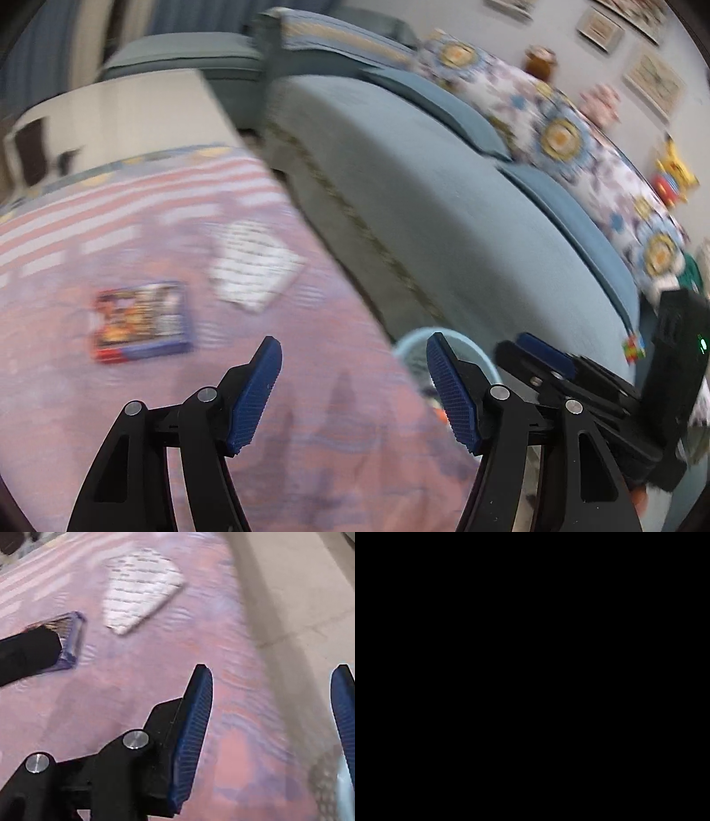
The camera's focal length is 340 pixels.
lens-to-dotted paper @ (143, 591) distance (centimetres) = 33.3
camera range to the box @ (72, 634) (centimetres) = 34.2
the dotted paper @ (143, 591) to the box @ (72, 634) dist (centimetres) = 8.7
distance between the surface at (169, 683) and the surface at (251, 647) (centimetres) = 7.0
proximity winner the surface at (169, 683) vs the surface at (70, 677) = surface at (169, 683)
